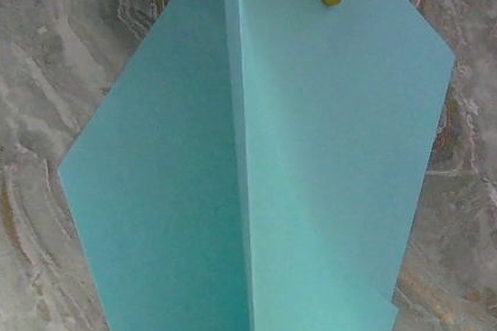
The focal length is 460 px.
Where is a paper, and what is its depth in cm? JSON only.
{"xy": [255, 241], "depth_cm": 11.6}
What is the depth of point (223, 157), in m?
0.127
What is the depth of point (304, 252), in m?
0.120
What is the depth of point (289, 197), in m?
0.123
